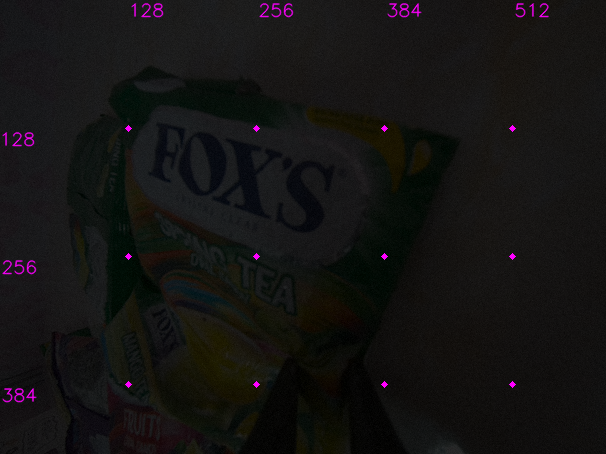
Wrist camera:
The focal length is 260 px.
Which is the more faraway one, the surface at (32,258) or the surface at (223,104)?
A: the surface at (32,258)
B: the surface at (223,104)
A

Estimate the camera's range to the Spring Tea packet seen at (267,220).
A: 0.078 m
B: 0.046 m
A

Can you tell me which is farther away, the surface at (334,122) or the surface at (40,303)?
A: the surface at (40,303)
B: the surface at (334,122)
A

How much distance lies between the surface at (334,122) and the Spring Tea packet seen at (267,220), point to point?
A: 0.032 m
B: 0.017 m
A

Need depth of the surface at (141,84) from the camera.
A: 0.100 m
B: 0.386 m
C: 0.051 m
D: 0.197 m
A

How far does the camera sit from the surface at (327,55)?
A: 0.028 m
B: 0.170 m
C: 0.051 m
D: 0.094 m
D

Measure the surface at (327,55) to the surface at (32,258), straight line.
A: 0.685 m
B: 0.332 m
A

